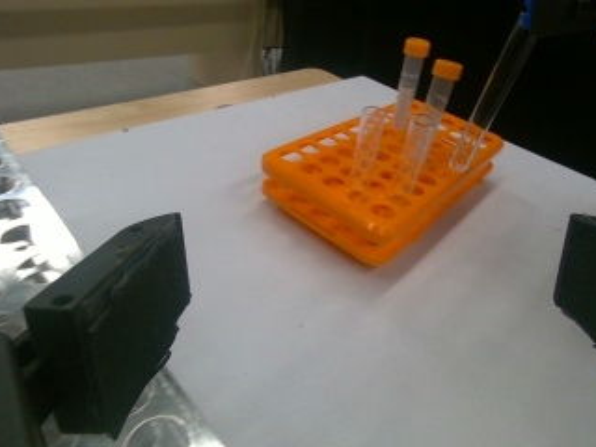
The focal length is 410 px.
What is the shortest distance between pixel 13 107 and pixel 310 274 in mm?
2048

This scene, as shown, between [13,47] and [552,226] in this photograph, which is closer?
[552,226]

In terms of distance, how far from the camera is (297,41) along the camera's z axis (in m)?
1.46

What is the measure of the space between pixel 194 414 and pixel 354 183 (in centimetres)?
18.8

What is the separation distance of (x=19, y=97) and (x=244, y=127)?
6.311 ft

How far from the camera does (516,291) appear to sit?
30.4 centimetres

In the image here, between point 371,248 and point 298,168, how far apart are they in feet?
0.27

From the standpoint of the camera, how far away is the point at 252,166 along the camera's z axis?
397 millimetres

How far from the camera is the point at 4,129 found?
1.420 feet

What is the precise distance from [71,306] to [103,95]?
224.8cm

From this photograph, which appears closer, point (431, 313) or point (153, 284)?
point (153, 284)

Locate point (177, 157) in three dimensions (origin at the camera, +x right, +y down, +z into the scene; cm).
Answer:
(-11.3, -6.3, 39.2)

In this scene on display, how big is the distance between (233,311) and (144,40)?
159.3 centimetres

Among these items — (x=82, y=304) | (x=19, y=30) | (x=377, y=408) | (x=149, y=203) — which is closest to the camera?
(x=82, y=304)

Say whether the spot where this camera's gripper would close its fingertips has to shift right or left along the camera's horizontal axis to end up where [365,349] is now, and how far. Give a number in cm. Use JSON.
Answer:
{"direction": "right", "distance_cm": 2.4}

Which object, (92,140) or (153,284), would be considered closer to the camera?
(153,284)

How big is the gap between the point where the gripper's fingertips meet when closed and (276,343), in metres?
0.15

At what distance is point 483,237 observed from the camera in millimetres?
354

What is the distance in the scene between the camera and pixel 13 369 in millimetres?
55

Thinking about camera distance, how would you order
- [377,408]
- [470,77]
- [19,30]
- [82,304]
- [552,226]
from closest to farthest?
1. [82,304]
2. [377,408]
3. [552,226]
4. [470,77]
5. [19,30]

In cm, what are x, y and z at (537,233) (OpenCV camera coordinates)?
(22.9, 1.0, 36.8)

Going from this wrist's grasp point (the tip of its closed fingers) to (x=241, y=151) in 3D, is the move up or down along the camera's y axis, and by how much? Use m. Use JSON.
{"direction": "up", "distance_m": 0.075}

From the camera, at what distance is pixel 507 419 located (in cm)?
22.1

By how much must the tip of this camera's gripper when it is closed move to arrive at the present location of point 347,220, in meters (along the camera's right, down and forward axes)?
(0.017, -0.004, 0.172)

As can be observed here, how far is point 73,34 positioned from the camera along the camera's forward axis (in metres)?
1.40

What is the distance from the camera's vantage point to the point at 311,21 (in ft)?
4.67

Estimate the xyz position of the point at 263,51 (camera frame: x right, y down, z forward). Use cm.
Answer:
(-15.4, -79.0, 186.7)
